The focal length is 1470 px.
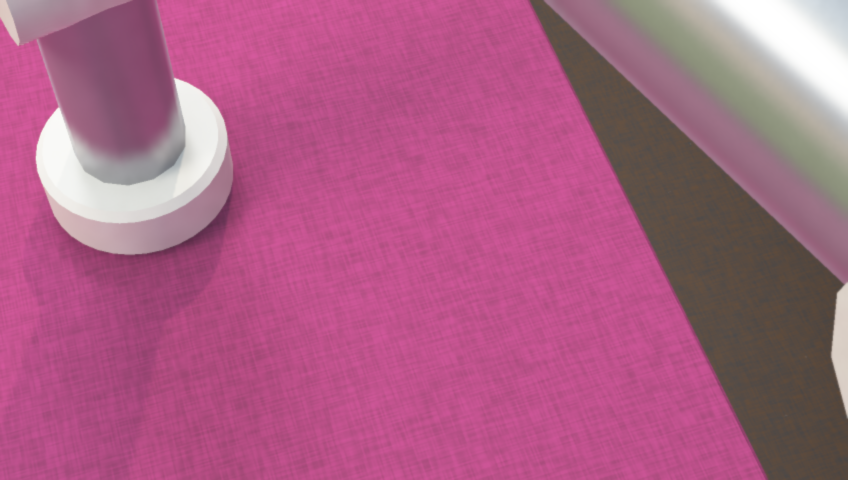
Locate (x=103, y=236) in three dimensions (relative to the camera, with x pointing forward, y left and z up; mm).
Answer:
(725, 158, 2)

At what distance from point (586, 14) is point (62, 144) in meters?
0.503

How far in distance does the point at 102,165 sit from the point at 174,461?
148mm

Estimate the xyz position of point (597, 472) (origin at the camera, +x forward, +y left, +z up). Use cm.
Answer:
(66.9, -7.9, -10.6)

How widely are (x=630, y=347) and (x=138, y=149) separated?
0.831 feet

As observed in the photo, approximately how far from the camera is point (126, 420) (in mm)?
687

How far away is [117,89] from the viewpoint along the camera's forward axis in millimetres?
665

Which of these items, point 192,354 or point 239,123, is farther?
point 239,123

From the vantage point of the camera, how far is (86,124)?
2.248 ft

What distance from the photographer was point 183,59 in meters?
0.814

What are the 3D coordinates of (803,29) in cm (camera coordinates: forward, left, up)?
(24.8, -6.4, 3.5)

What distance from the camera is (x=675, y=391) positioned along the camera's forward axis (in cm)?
69.2

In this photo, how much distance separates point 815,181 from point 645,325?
0.466m

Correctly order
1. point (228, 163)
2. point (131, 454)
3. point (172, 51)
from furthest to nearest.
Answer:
point (172, 51)
point (228, 163)
point (131, 454)

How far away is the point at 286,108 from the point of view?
793mm

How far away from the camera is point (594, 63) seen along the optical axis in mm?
1904

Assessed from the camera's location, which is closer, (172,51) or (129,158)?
(129,158)

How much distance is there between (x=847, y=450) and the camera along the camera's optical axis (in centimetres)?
158.5

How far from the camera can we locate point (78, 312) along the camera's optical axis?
2.366ft

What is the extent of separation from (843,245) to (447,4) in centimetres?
60.2

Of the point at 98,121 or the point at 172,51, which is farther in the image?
the point at 172,51

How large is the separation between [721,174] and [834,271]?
5.138 ft

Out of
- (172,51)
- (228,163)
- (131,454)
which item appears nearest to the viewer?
(131,454)
